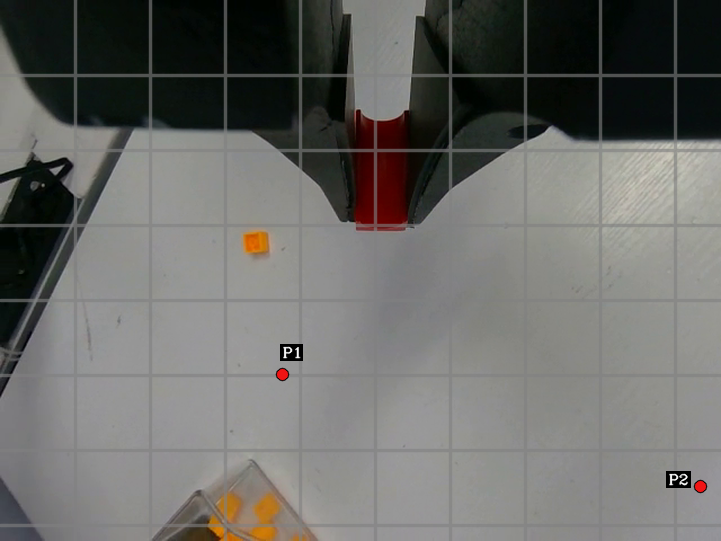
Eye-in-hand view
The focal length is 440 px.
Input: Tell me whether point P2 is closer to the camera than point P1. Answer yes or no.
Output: yes
